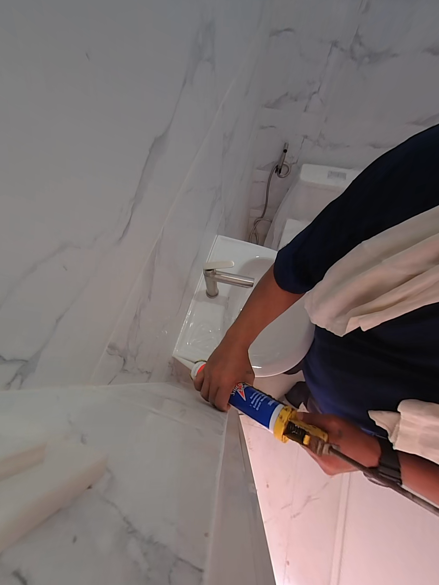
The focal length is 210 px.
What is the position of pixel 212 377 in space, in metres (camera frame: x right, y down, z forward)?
(-0.013, 0.161, 0.401)

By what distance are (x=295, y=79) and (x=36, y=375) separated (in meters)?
1.26

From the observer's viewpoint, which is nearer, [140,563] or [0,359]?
[140,563]

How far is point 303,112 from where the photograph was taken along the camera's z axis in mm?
873

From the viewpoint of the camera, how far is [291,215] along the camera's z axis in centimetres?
115.9

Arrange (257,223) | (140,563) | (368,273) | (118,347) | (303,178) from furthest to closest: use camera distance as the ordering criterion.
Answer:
(257,223) → (303,178) → (118,347) → (368,273) → (140,563)

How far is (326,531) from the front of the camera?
1000 millimetres

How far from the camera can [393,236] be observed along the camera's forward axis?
21.0cm

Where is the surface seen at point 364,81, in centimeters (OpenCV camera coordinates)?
(53.5, -77.8, 78.0)

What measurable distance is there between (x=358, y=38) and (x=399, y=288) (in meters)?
0.93

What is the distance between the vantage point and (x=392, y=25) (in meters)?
0.64

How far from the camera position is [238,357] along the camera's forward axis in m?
0.42

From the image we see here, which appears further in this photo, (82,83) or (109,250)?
(82,83)

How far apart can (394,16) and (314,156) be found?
44.8 cm

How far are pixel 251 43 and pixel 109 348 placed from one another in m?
0.84

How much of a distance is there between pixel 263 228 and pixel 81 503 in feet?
5.35

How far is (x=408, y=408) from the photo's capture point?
0.23 metres

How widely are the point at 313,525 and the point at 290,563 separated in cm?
17.3

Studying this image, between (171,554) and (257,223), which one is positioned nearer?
(171,554)

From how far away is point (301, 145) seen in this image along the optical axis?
1.00 m

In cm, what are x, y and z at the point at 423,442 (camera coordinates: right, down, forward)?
(23.5, 17.3, 24.4)

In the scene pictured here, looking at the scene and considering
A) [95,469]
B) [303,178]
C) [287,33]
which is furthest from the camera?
[303,178]

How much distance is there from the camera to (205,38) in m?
0.35
